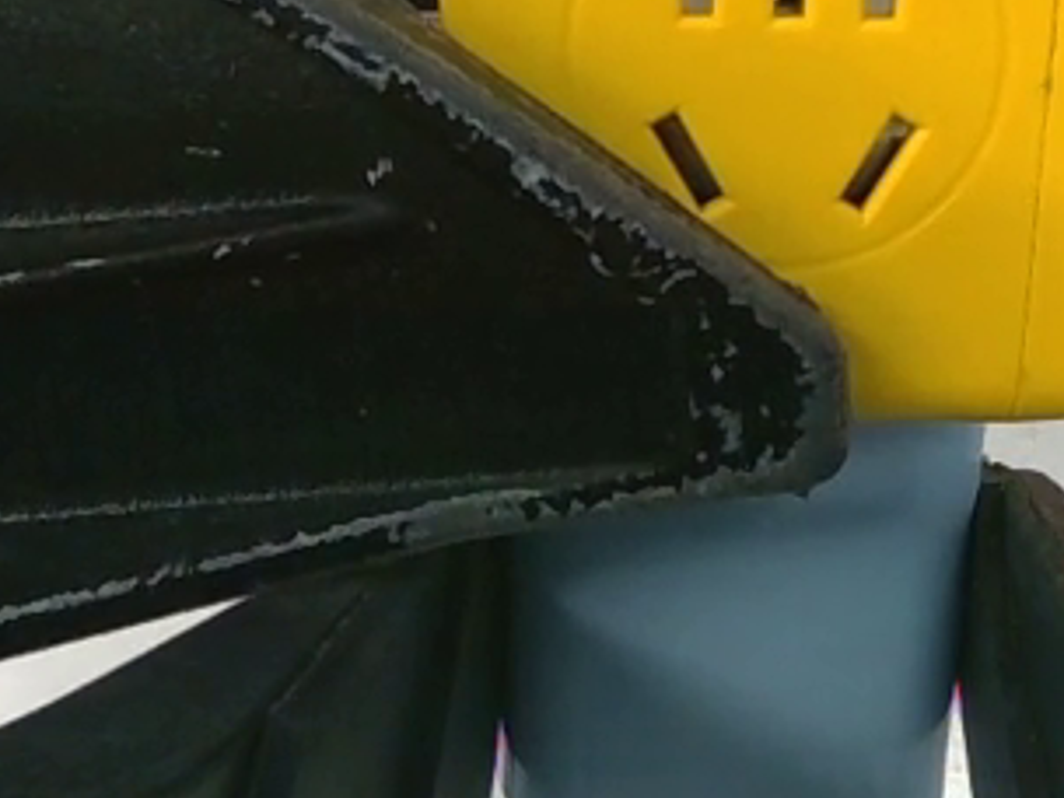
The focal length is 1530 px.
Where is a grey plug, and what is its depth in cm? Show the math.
Location: (726, 673)
Edge pixels: (516, 629), (957, 629)
Size in pixels = 957 - 516 = 441 px
Physical size ≈ 3.8 cm
Distance from the camera = focal length * physical size / size in pixels = 1530 * 3.8 / 441 = 13.2 cm
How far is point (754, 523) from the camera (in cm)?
12.5
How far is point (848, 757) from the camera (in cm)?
13.4
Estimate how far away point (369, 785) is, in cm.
9.4
